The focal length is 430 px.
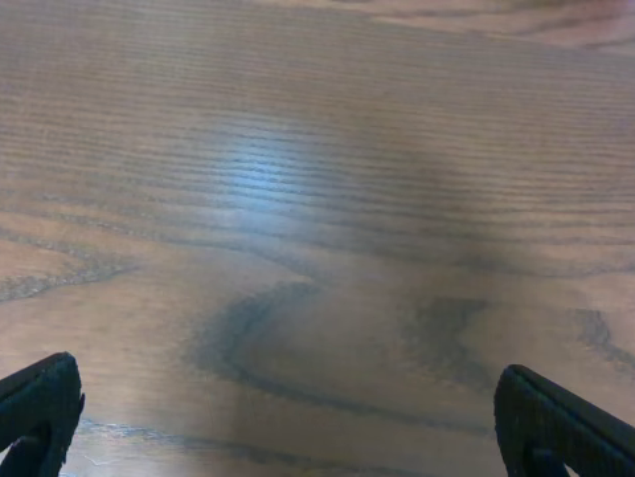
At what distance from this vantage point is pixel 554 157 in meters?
0.247

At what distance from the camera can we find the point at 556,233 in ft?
0.735

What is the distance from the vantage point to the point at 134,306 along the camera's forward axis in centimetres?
17.4

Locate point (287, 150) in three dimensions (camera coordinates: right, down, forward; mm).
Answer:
(-16, -45, 219)

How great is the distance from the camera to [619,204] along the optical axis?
9.39 inches

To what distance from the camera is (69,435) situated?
8.8 centimetres

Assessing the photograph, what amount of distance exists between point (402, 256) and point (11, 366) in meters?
0.170

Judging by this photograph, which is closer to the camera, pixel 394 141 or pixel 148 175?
pixel 148 175

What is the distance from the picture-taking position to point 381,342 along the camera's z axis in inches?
7.28

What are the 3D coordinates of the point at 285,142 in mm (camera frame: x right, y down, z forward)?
(-17, -50, 222)

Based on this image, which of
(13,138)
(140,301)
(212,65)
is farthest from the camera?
(212,65)

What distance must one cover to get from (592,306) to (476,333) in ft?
0.200

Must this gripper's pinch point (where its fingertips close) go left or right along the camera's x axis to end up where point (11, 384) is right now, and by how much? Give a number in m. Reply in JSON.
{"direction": "left", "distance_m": 0.048}

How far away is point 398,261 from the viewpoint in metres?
0.203

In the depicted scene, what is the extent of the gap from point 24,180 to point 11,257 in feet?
0.127

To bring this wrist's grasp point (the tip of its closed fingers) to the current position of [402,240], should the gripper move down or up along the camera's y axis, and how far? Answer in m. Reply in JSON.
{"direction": "up", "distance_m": 0.034}

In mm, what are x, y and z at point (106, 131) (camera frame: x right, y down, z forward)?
(-106, -53, 207)

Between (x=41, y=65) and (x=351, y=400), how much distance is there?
0.230 m

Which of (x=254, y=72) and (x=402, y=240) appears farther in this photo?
(x=254, y=72)

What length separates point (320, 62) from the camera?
9.84 inches

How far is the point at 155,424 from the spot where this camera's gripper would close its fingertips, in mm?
89

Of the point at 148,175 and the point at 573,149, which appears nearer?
the point at 148,175

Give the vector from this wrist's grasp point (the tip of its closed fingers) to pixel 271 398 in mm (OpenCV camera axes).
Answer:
(-11, 28, 73)

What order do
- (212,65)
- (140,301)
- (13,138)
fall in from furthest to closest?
(212,65) > (13,138) > (140,301)

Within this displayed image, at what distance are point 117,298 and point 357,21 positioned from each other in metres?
0.217

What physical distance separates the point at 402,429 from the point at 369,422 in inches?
0.53

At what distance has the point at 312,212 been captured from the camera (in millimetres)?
206
